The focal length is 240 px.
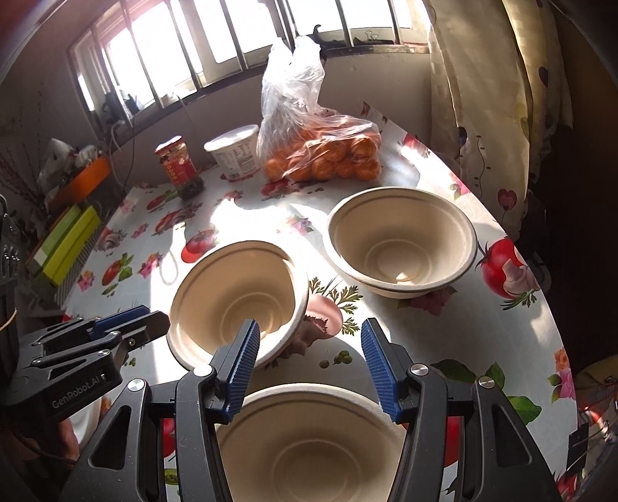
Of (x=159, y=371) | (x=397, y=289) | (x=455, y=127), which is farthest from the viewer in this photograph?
(x=455, y=127)

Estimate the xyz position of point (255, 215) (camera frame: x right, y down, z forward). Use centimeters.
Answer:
(-7.8, -6.9, 34.0)

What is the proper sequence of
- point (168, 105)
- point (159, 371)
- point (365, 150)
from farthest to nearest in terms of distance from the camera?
point (168, 105) > point (365, 150) > point (159, 371)

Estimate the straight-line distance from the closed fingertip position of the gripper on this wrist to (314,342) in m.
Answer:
0.068

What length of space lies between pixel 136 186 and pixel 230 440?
0.737m

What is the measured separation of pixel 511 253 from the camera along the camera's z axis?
175 mm

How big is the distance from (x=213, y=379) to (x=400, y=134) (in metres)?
0.444

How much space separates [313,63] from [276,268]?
254mm

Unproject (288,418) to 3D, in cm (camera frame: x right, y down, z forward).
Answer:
(-1.3, 10.0, 12.9)

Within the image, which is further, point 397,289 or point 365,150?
point 365,150

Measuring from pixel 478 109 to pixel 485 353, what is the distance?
40.9 cm

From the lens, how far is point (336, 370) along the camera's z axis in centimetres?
17.0

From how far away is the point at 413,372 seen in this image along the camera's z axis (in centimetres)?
7.2

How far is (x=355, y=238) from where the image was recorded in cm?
22.5

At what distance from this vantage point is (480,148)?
0.317m

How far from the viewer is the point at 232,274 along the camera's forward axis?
0.737ft

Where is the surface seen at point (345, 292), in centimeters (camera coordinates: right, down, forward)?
(3.4, 2.8, 21.6)

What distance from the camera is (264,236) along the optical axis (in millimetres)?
302

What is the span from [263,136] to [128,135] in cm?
57.1

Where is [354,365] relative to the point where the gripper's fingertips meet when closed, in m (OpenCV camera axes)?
(0.035, 0.043, 0.040)

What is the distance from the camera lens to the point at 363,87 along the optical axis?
0.477m

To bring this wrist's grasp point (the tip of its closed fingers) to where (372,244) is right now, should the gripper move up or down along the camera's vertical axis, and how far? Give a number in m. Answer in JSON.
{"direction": "up", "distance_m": 0.055}

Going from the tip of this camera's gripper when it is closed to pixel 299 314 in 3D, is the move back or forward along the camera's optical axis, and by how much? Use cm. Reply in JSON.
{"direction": "forward", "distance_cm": 2.5}

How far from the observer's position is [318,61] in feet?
0.704

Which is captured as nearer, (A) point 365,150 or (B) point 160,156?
(A) point 365,150

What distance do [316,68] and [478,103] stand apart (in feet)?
0.996

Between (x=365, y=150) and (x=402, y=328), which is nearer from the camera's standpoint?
(x=402, y=328)
